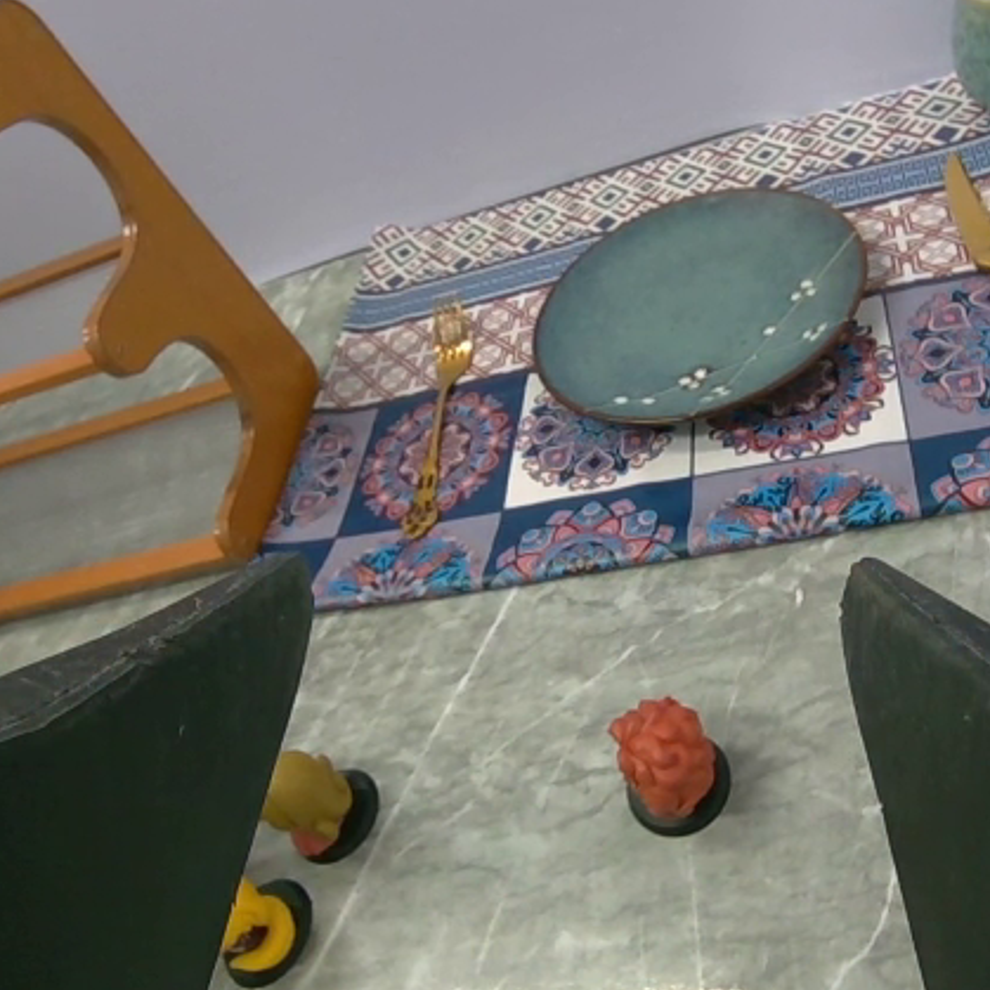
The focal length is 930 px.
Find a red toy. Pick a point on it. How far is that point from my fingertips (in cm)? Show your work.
Where the fingertips would meet: at (569, 578), depth ≈ 14.9 cm
Red toy: at (674, 769), depth ≈ 35.9 cm
Ahead = object depth - fingertip depth = 35.9 - 14.9 = 21.0 cm
Right of the fingertips ≈ 3.3 cm
Down from the fingertips ≈ 10.0 cm
Distance = sqrt(ahead^2 + right^2 + down^2) = sqrt(21.0^2 + 3.3^2 + 10.0^2) = 23.5 cm
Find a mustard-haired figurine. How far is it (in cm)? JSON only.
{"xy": [324, 804], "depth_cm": 42.9}
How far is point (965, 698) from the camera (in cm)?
9.7
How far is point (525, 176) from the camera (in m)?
0.793
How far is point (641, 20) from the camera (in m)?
0.687
